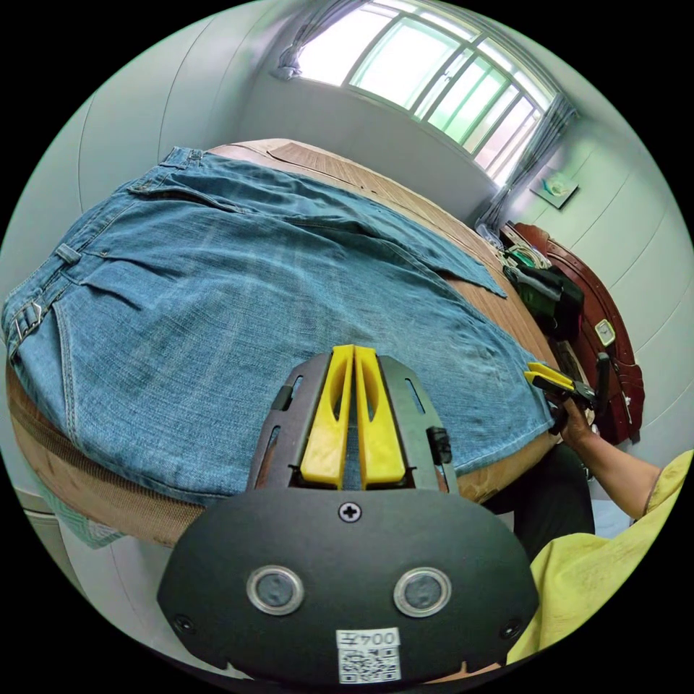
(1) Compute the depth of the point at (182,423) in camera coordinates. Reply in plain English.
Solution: The estimated depth of the point at (182,423) from the camera is 0.089 metres.
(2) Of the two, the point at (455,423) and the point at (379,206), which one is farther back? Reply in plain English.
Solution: Comparing the point at (379,206) and the point at (455,423), the more distant object is the point at (379,206).
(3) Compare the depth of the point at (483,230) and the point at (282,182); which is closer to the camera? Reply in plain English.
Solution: Of the point at (483,230) and the point at (282,182), the one in front from the camera's view is the point at (282,182).
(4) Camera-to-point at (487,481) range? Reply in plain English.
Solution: Judging by eye, the point at (487,481) is 0.188 metres from the camera.
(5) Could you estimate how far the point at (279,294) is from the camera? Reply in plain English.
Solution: The point at (279,294) lies at roughly 0.173 metres from the camera.
